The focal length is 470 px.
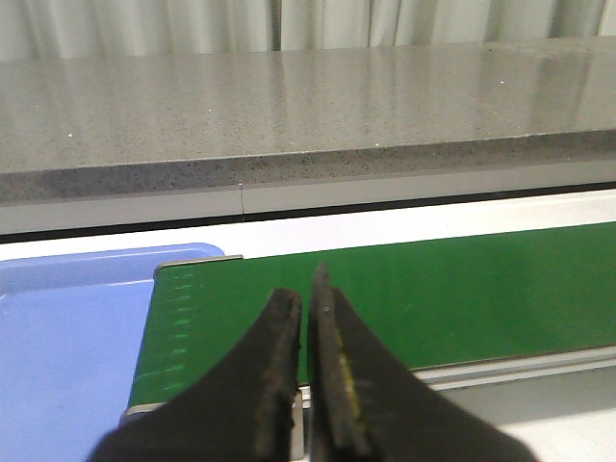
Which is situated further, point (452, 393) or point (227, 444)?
point (452, 393)

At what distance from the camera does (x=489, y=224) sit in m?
0.601

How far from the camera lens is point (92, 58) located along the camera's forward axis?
1075mm

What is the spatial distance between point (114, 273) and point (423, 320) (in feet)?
1.081

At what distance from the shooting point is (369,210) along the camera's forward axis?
2.096ft

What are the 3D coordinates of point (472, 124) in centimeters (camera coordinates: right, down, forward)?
(22.6, -11.8, 65.6)

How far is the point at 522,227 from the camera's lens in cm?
59.2

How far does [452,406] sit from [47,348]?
0.455 meters

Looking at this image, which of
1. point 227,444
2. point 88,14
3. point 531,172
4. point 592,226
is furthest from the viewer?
point 88,14

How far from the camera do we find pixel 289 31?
106.4 cm

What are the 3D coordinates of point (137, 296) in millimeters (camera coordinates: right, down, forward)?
(-177, 90, 489)

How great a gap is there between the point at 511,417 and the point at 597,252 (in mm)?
170

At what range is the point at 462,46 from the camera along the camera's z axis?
3.667ft

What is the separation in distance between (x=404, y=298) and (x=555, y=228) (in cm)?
18.9

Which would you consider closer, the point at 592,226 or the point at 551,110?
the point at 592,226

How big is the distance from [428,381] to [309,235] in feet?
0.967

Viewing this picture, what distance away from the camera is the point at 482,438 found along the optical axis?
6.0cm

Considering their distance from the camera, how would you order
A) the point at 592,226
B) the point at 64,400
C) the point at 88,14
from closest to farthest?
1. the point at 64,400
2. the point at 592,226
3. the point at 88,14

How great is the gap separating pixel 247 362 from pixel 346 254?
0.362 meters

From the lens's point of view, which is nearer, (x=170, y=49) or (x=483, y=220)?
(x=483, y=220)

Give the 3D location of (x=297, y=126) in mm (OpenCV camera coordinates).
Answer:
(-15, -117, 665)

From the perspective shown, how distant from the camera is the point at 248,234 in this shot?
0.598 meters

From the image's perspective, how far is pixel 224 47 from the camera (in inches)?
43.02
